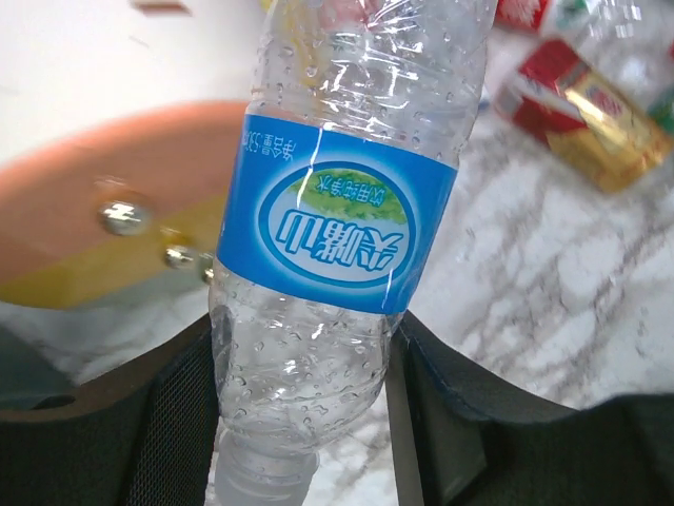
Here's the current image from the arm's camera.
distance camera to pixel x=490, y=96: 42.8 centimetres.
spatial distance pixel x=131, y=209 to pixel x=56, y=185: 3.3 centimetres.
estimated depth of pixel x=131, y=209: 21.7 centimetres.
